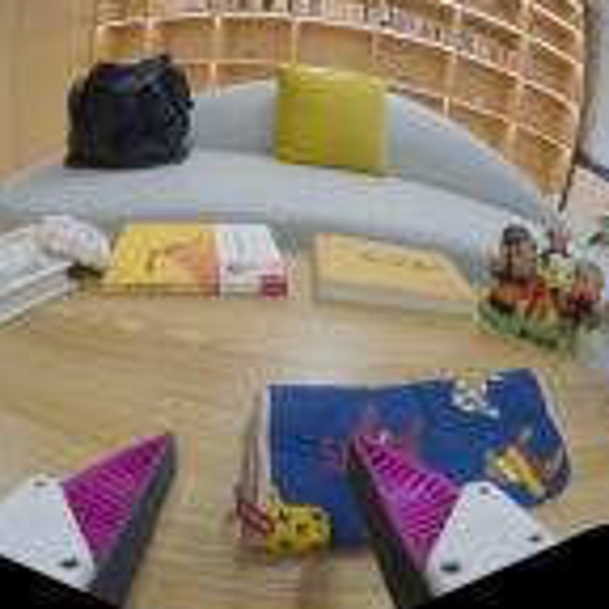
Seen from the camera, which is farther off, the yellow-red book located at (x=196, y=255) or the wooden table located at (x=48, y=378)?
The yellow-red book
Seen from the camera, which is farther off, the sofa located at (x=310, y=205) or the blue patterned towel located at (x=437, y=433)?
The sofa
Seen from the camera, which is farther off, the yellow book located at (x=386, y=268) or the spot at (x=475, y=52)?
The spot at (x=475, y=52)
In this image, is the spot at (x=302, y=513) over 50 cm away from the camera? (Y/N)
N
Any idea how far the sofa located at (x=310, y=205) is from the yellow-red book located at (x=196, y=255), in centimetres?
Roughly 47.1 cm
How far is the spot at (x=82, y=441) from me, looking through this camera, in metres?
Roughly 0.211 m
